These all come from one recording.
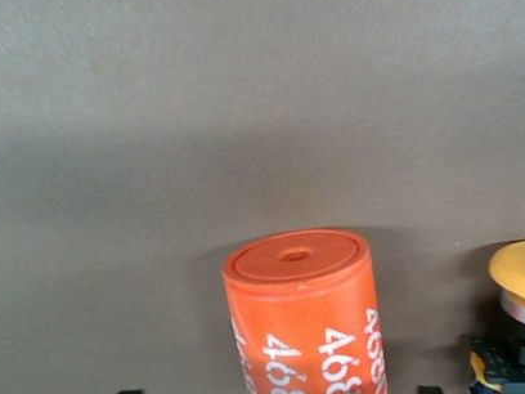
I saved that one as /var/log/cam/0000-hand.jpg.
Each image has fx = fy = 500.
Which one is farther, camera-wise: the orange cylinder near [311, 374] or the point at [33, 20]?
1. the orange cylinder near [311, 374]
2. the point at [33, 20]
2.
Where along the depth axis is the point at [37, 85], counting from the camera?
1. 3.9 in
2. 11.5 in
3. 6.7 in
3.
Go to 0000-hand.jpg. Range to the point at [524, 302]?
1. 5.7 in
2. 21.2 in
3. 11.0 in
1.
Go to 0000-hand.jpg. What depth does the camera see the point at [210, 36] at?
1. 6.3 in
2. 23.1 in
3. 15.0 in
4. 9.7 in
1.
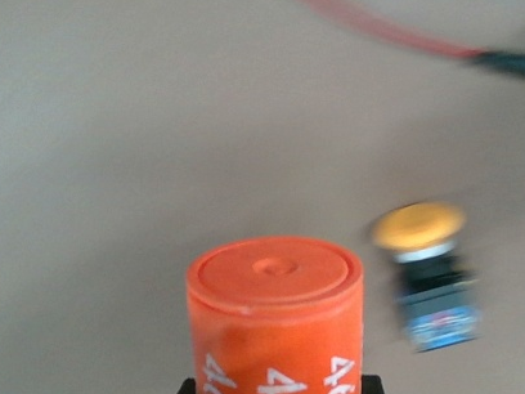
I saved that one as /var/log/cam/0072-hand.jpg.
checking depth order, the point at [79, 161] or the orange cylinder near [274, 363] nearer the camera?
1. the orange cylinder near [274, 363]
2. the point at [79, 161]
1.
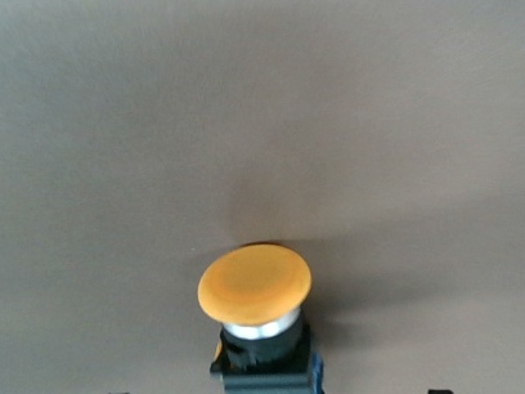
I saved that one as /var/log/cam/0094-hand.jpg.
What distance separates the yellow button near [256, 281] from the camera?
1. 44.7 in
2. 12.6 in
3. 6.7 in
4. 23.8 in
3.
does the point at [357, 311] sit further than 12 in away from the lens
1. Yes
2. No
2.
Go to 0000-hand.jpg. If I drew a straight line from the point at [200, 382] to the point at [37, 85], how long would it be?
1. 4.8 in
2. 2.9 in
1.
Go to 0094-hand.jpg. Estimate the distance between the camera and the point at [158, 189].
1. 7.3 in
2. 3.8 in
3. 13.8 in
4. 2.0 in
1.
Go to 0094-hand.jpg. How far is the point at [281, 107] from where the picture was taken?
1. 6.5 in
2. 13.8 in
1.
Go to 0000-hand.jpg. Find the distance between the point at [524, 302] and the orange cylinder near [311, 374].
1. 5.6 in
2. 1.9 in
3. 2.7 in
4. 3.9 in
3.
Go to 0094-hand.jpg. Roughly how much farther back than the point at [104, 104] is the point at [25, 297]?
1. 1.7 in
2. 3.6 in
1.
